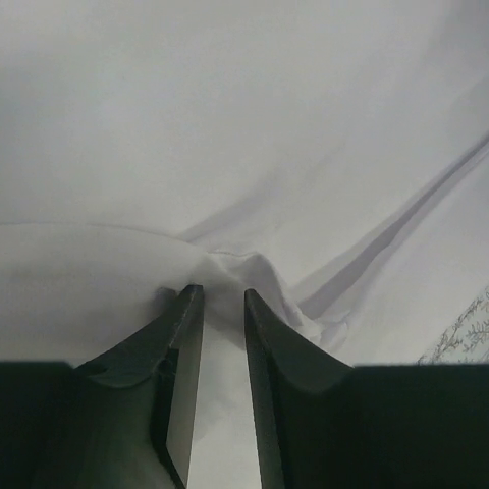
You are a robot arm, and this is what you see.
- TCP lateral offset to the white cloth @ x=111, y=152: left by 3.5 cm
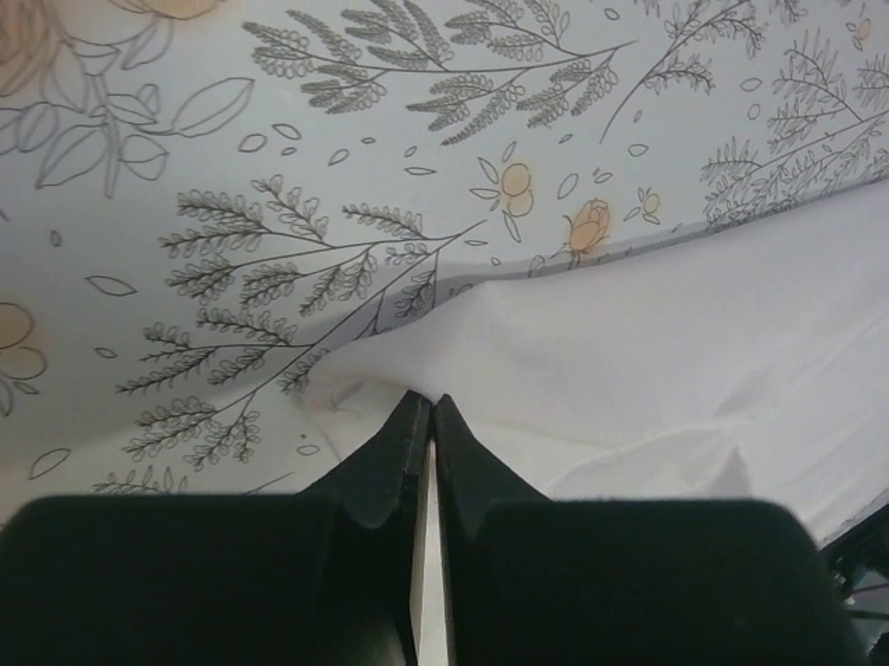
- TCP lateral offset to the white cloth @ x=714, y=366: right by 13.7 cm
